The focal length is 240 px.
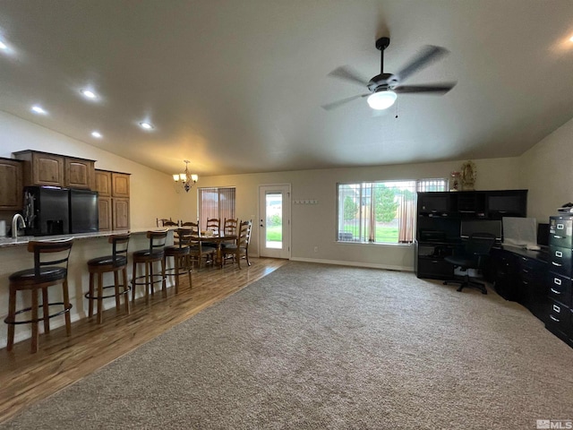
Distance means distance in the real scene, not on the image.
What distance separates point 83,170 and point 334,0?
18.3ft

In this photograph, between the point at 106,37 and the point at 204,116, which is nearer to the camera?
the point at 106,37

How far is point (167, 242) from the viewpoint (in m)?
4.29

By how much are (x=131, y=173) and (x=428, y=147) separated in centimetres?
702

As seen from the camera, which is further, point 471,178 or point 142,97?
point 471,178

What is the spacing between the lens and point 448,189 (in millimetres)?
5059

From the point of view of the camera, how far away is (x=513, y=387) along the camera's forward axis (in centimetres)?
180

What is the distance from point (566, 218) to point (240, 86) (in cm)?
400

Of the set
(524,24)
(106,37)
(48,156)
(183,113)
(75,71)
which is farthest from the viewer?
(48,156)

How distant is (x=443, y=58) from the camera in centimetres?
234

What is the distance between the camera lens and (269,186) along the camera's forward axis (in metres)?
6.68

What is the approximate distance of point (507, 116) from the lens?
3.28m

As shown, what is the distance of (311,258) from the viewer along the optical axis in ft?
20.6

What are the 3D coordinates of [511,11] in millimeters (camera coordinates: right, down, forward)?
(1766, -1597, 1864)

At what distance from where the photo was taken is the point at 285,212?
6.54 metres

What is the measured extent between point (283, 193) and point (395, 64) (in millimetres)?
4390

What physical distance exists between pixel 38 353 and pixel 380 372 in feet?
10.2

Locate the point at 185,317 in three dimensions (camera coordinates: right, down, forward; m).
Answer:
(-1.27, 1.29, 2.99)

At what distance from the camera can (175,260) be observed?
13.5 feet

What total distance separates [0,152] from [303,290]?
5.77 m

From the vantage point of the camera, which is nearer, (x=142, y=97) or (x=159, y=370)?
(x=159, y=370)

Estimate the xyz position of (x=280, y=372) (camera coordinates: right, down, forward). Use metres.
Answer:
(-0.05, 1.31, 1.98)

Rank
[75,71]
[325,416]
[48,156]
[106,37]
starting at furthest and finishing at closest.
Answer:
[48,156] → [75,71] → [106,37] → [325,416]
